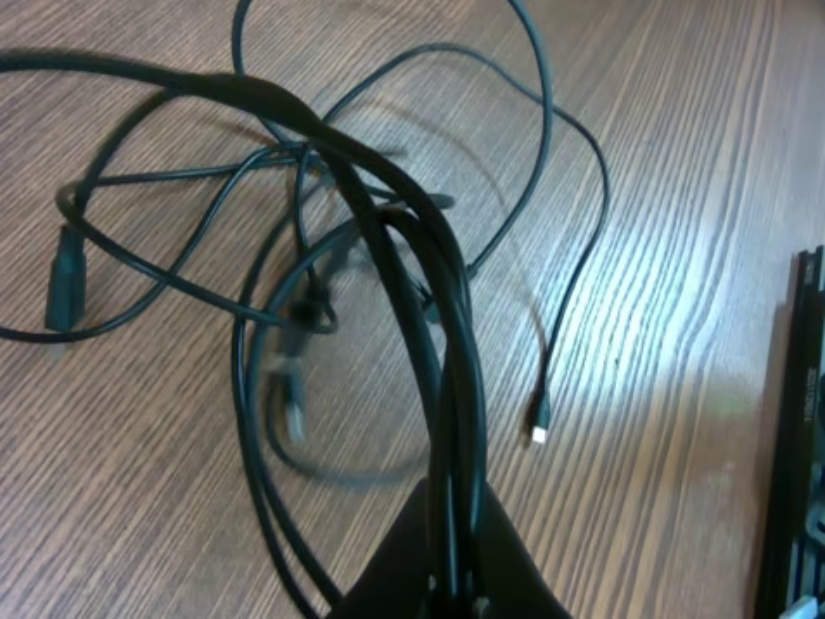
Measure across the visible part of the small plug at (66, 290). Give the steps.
Actual size ≈ 3.8 cm
Edge pixels: (62, 331), (73, 230)
Apparent size = √((73 − 62)² + (331 − 230)²) = 102 px
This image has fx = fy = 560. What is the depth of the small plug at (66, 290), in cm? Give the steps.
Distance from the camera = focal length × actual size ÷ apparent size = 560 × 3.8 ÷ 102 = 20.9 cm
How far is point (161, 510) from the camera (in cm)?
20.5
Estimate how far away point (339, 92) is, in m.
0.29
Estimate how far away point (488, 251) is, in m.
0.31
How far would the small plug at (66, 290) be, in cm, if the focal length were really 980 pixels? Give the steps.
Distance from the camera = focal length × actual size ÷ apparent size = 980 × 3.8 ÷ 102 = 36.5 cm
